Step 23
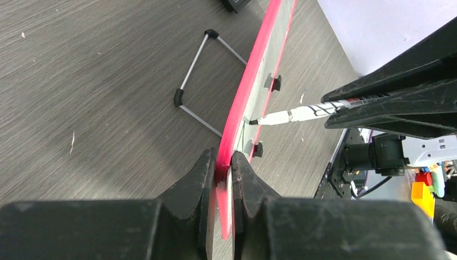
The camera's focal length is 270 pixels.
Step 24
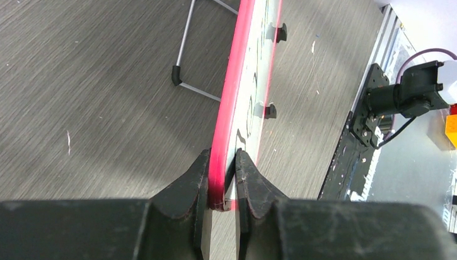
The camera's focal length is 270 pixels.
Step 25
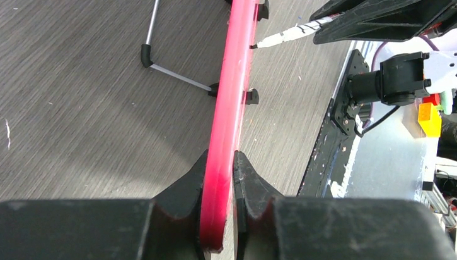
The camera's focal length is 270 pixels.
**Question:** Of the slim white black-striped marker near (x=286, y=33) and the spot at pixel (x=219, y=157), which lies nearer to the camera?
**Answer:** Going with the spot at pixel (x=219, y=157).

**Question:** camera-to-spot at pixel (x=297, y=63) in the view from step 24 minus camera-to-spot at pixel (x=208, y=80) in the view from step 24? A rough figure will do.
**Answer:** The gap is 107 mm.

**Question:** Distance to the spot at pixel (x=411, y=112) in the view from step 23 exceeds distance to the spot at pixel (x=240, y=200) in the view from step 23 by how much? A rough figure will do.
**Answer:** The spot at pixel (x=411, y=112) in the view from step 23 sits 76 mm further back.

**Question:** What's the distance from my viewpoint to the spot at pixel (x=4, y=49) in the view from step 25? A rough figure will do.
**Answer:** I'd say 230 mm.

